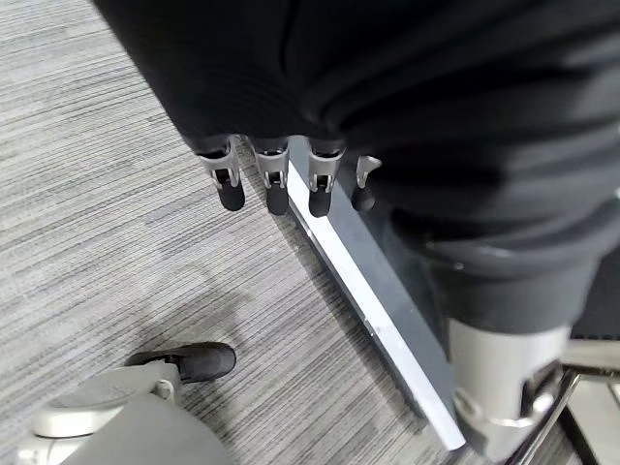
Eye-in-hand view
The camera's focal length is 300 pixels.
### Range to the spot at 480,442?
Options: 18.7 cm | 11.0 cm
11.0 cm

### which one is more distant the spot at 272,146 or the spot at 577,326
Options: the spot at 577,326 | the spot at 272,146
the spot at 577,326

### How long would a straight line from the spot at 365,431 to the spot at 272,146 be?
Options: 114.3 cm | 67.3 cm | 39.6 cm
67.3 cm

### Along the viewing direction, how far away is the spot at 90,202?
Options: 83.1 cm | 54.6 cm
54.6 cm

### distance from camera to the spot at 184,382?
Options: 110.1 cm | 50.8 cm
50.8 cm

### the depth at the spot at 228,133?
Options: 5.4 cm | 16.1 cm | 9.3 cm | 3.1 cm
9.3 cm

### What's the depth of the spot at 365,431 in this frame?
Options: 16.8 cm | 26.1 cm | 63.5 cm | 40.8 cm
63.5 cm

